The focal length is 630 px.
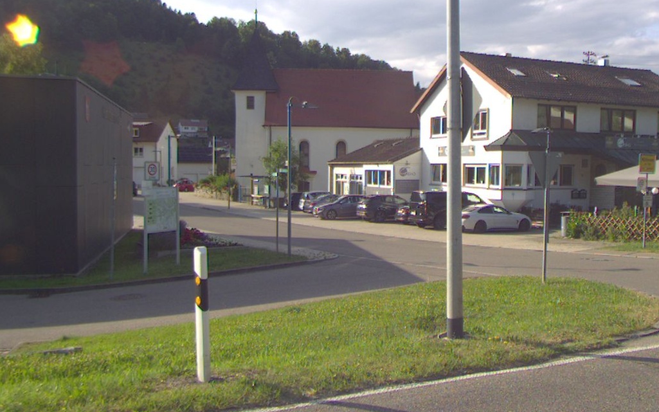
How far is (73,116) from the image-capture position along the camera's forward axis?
1938 centimetres

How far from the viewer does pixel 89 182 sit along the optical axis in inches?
853

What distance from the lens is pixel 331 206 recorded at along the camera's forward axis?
41144 mm

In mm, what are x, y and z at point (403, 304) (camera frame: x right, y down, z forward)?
(1281, 1632, 10844)

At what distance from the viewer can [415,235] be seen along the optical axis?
2828 centimetres

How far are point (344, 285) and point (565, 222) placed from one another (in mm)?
17283

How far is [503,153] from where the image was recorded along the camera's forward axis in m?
33.8

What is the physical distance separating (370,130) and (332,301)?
56796 mm

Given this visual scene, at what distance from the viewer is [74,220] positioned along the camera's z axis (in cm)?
1947

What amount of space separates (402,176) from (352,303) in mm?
33134

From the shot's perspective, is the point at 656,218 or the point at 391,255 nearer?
the point at 391,255

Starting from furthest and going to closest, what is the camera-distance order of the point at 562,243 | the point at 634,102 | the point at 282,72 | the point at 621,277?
the point at 282,72 → the point at 634,102 → the point at 562,243 → the point at 621,277

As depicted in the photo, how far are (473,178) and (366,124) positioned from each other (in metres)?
29.9

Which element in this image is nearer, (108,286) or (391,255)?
(108,286)

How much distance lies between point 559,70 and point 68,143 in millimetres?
31170

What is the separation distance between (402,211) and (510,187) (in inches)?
245

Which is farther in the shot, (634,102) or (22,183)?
(634,102)

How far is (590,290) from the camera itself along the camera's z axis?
10.3 metres

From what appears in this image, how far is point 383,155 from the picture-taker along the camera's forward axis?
43998 mm

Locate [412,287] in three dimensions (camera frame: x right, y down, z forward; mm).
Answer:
(1635, 1530, 12349)

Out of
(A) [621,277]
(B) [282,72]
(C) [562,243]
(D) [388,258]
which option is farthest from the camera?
(B) [282,72]

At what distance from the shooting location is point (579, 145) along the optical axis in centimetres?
3493

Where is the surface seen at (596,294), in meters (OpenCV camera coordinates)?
(4.25, 1.36, 9.92)
